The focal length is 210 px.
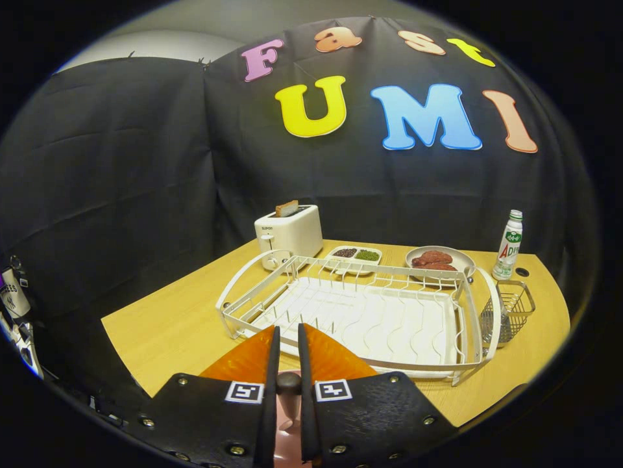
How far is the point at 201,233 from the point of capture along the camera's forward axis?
996mm

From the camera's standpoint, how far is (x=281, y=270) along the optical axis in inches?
17.38

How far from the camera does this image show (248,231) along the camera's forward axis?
1048 millimetres

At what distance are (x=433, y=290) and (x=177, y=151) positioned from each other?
46.53 inches

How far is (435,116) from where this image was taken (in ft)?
1.765

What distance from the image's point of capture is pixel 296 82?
68.8 cm

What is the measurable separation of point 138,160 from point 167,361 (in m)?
0.937

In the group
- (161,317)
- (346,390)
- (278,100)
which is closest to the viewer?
(346,390)

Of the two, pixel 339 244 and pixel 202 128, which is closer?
pixel 339 244

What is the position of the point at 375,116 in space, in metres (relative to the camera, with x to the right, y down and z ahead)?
(0.245, -0.489, 0.642)

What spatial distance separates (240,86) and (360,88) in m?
0.604

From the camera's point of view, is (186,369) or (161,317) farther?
(161,317)

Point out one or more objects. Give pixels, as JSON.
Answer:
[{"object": "pink-handled spoon", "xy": [288, 406]}]

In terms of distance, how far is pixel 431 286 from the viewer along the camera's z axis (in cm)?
41.5

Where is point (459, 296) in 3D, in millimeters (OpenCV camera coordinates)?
(297, 135, 330)

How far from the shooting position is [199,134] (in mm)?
894

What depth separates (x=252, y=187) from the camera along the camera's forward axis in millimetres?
949

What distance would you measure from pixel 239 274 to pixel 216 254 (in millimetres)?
863
